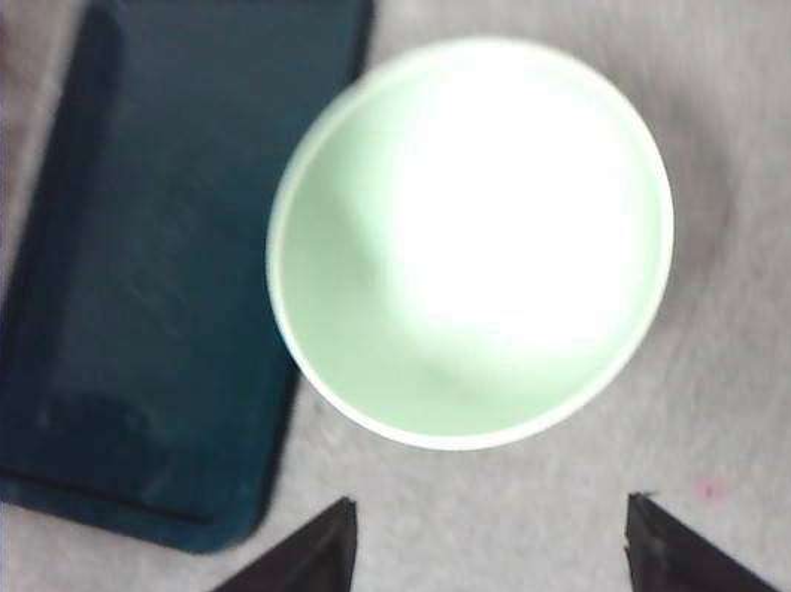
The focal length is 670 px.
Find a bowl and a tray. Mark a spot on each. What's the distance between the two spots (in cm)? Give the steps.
Bowl: pixel (467, 237), depth ≈ 27.9 cm
Tray: pixel (163, 254), depth ≈ 30.7 cm
Offset across the image ≈ 13.9 cm
Depth offset = 30.7 - 27.9 = 2.8 cm
Total distance = sqrt(offset across the image^2 + depth offset^2) = sqrt(13.9^2 + 2.8^2) = 14.2 cm
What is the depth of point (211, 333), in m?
0.296
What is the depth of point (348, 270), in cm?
26.6
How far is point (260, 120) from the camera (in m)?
0.304
